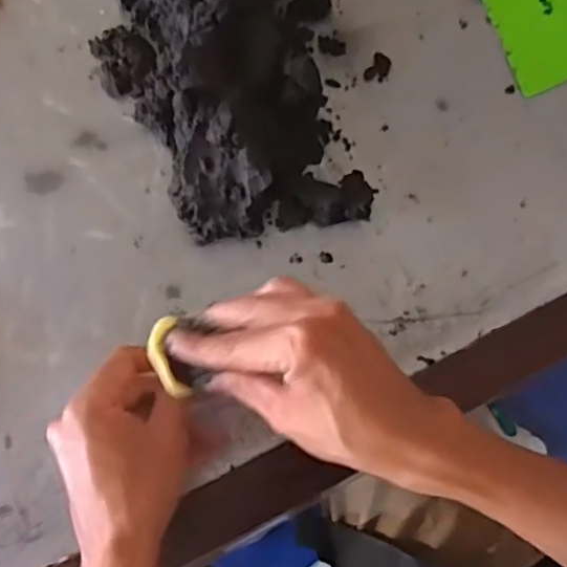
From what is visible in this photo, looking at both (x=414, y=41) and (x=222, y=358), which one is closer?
(x=222, y=358)

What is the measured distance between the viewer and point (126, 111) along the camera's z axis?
1.663 feet

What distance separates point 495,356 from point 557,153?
16.7cm

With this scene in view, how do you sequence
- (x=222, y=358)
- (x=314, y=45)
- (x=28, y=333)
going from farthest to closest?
(x=314, y=45)
(x=28, y=333)
(x=222, y=358)

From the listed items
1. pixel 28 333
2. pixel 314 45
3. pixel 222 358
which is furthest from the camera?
pixel 314 45

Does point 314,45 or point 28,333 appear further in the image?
point 314,45

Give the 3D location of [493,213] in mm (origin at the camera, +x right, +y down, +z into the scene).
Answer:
(153, -51, 478)

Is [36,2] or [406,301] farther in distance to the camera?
[36,2]

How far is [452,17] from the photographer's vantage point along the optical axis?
1.725 feet

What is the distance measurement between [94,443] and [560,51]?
43.8cm

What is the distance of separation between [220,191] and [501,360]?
0.223 metres

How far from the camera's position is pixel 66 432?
1.214ft

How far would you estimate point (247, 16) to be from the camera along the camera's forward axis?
1.471 ft

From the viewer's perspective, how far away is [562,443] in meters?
1.104

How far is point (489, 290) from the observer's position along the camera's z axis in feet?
1.506

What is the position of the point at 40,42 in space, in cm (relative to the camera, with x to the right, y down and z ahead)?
(-18.8, -18.7, 52.3)

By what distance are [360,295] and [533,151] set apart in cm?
17.4

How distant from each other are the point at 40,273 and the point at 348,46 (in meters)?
0.287

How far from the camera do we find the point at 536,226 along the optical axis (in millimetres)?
472

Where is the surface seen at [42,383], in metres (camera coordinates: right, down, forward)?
(-0.157, 0.065, 0.448)

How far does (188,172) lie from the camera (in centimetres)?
45.5

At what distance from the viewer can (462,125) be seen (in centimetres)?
50.0
